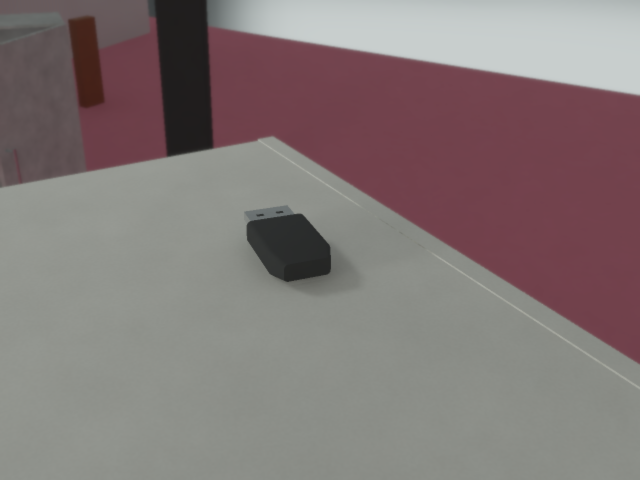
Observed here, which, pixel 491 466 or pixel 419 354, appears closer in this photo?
pixel 491 466

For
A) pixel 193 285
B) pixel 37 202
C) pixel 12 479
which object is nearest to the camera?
pixel 12 479

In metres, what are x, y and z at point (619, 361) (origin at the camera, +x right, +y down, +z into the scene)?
(0.069, 0.028, 0.164)

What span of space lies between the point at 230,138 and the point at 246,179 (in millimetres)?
3331

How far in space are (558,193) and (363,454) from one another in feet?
10.068

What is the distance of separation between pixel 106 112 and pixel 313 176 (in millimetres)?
3811

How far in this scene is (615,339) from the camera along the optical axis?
209.4 cm

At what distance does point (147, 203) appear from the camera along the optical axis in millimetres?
233

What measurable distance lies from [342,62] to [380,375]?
4930 millimetres

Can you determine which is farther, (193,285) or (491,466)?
(193,285)

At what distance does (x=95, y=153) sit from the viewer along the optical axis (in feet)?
10.824

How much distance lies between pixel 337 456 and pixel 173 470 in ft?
0.101

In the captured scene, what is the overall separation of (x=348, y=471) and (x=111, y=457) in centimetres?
4.5

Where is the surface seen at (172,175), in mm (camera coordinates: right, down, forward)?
(-53, -23, 255)

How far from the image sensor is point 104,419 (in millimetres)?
143

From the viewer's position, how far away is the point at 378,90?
433.7 cm

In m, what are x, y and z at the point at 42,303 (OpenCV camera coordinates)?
(-0.070, 0.016, 0.180)

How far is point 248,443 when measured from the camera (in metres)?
0.138

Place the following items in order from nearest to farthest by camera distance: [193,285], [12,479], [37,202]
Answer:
[12,479], [193,285], [37,202]

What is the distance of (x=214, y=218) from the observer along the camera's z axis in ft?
0.738

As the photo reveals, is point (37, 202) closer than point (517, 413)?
No

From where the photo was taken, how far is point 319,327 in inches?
6.84

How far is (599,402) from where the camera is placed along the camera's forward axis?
15.2 centimetres
